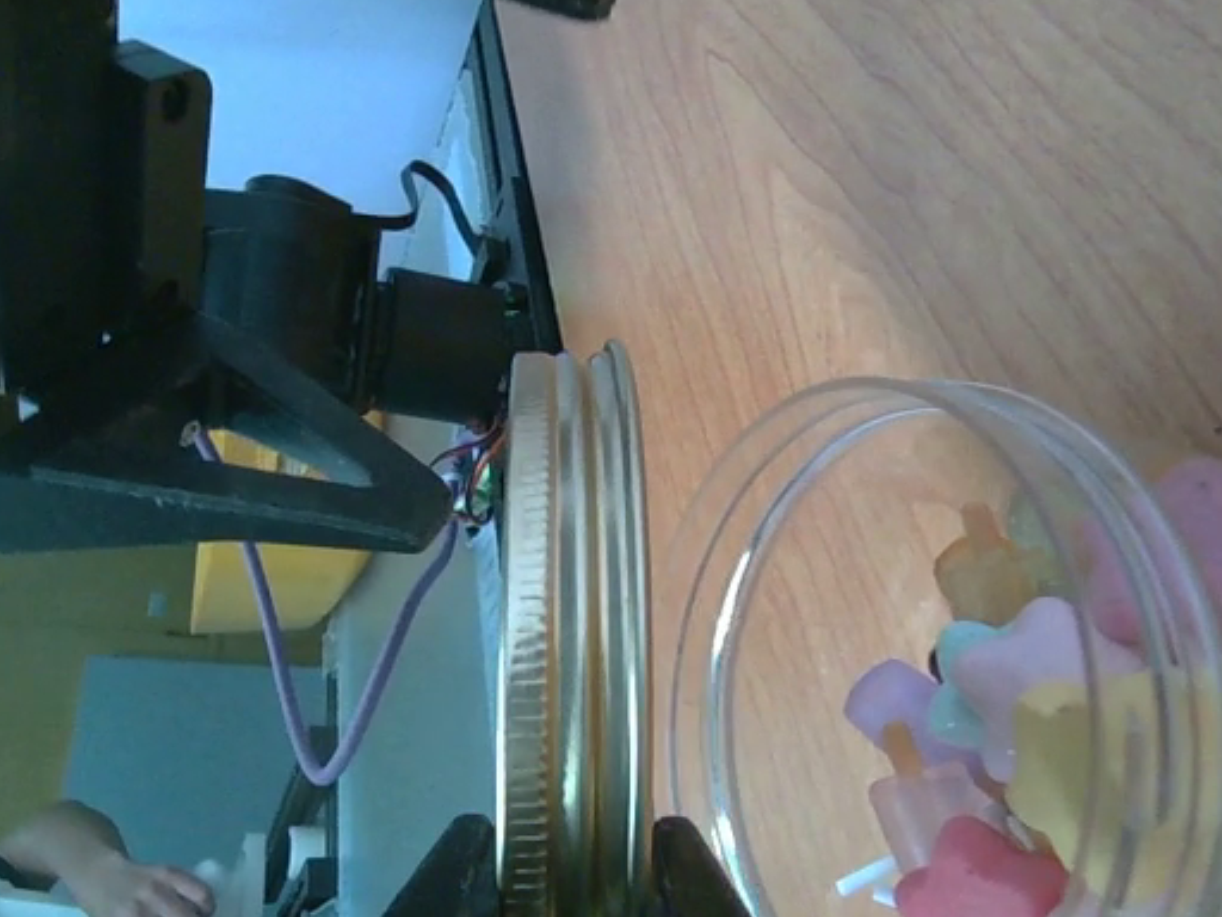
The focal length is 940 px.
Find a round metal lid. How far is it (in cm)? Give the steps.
Location: (576, 755)
Edge pixels: (497, 717), (647, 717)
Span in the image = 647 − 497 = 150 px
Actual span ≈ 1.2 cm
Distance = focal length × actual span ÷ span in the image = 940 × 1.2 ÷ 150 = 7.5 cm
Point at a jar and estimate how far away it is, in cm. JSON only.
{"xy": [1010, 899], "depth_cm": 11.4}
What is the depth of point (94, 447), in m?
0.157
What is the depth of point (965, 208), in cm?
18.1
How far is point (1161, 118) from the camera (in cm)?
14.4
